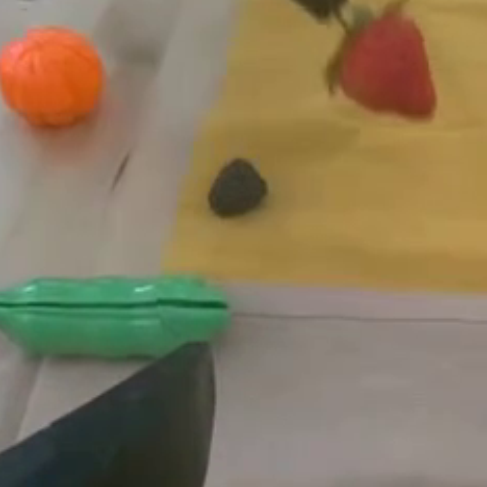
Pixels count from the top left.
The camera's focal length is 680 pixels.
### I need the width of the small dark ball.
Maybe 2.6 centimeters.

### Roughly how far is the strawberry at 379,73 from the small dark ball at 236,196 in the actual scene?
Roughly 10.3 centimeters in a straight line.

